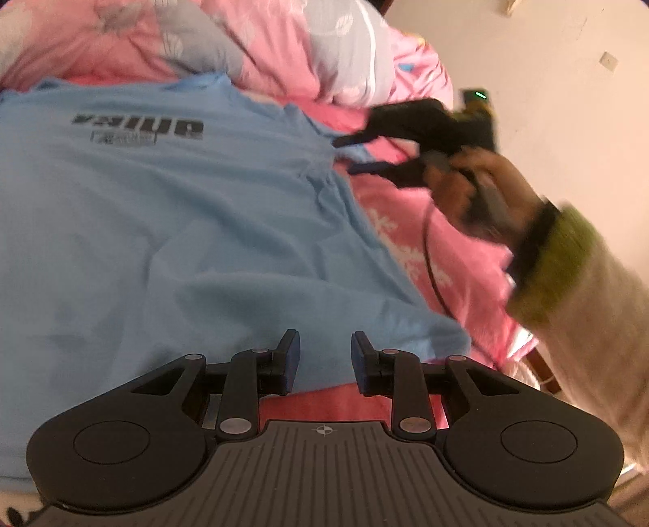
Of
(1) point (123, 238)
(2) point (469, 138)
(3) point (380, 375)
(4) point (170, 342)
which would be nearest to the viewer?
(3) point (380, 375)

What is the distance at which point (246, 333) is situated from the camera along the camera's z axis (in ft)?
0.51

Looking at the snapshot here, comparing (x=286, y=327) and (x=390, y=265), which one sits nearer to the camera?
(x=286, y=327)

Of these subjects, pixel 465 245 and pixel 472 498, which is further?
pixel 465 245

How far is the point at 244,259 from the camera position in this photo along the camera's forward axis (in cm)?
19.4

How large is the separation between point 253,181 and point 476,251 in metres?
0.31

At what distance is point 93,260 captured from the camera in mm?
141

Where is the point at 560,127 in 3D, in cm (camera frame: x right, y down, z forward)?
(106.8, -63.5, 95.5)

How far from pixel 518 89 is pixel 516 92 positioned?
0.071 ft

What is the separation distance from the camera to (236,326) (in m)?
0.16

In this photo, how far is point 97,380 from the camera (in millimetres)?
102

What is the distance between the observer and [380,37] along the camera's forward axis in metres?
0.49

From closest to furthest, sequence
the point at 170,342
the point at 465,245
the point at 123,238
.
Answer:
the point at 170,342
the point at 123,238
the point at 465,245

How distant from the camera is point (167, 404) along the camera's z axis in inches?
2.53

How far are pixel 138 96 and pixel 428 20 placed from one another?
1.80 meters

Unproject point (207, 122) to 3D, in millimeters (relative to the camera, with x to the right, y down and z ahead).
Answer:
(-145, -178, 324)

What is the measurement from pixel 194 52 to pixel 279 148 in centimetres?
24.0

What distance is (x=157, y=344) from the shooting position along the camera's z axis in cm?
12.8

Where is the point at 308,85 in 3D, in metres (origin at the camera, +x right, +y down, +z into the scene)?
(-0.033, -0.355, 0.518)

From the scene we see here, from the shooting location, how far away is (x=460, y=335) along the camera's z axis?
20.8 cm

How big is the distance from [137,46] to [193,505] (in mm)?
532

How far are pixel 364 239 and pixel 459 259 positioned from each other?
0.15 meters

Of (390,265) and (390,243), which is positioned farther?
(390,243)
